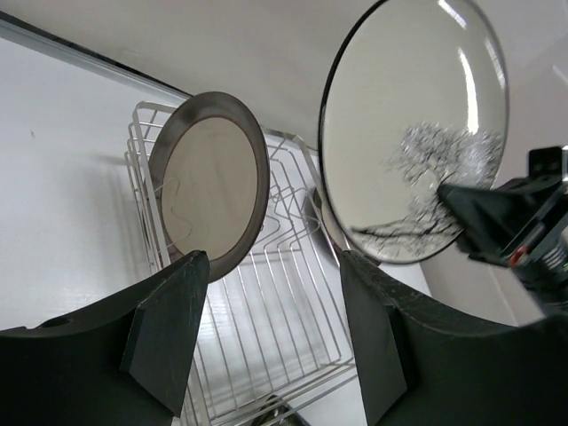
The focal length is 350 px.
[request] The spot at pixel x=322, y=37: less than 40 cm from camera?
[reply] No.
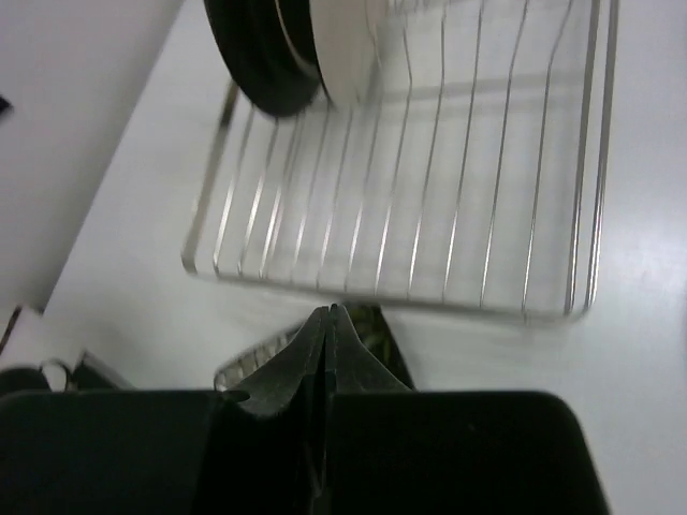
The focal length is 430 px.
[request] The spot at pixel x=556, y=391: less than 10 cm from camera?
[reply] No.
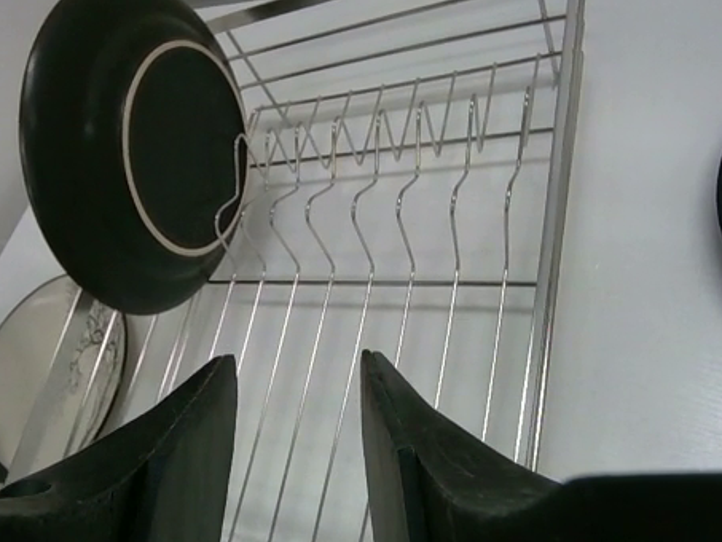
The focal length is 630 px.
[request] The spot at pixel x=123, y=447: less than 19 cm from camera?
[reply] Yes.
